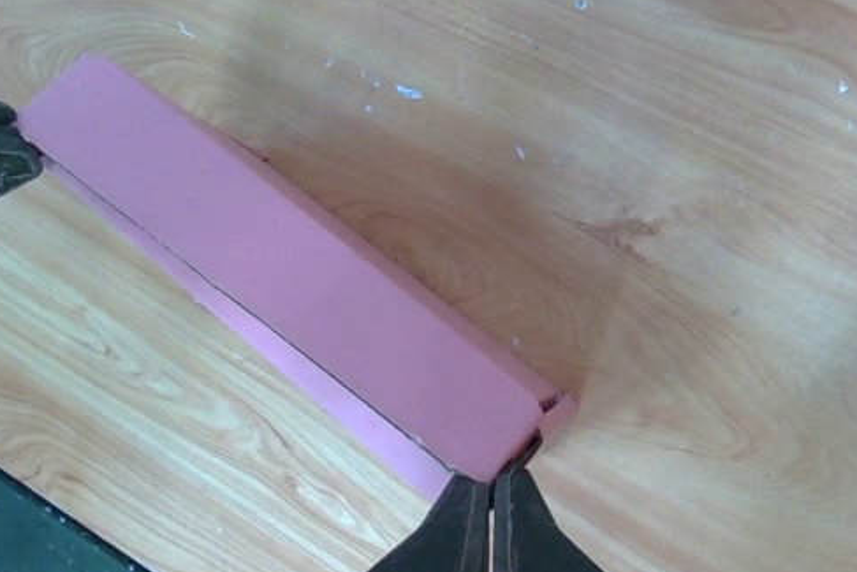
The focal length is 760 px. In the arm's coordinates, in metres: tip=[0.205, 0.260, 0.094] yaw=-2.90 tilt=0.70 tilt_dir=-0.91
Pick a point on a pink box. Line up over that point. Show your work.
Pink box: pixel (437, 396)
Spot straight below the gripper: (564, 392)
Error right in the picture ≈ -0.006 m
Error up in the picture ≈ 0.017 m
Picture right, in the arm's axes = (cos(yaw), sin(yaw)) = (cos(-2.90), sin(-2.90)) = (-0.971, -0.239)
Picture up, in the arm's axes = (-sin(yaw), cos(yaw)) = (0.239, -0.971)
Move = error right * picture right + error up * picture up = -0.006 * (-0.971, -0.239) + 0.017 * (0.239, -0.971) = (0.010, -0.015) m
New position = tip + move = (0.205, 0.260) + (0.010, -0.015) = (0.215, 0.245) m
Distance to move = sqrt(0.010^2 + (-0.015)^2) = 0.018 m
Already lined up (within 0.02 m)? 0.018 < 0.02, so yes
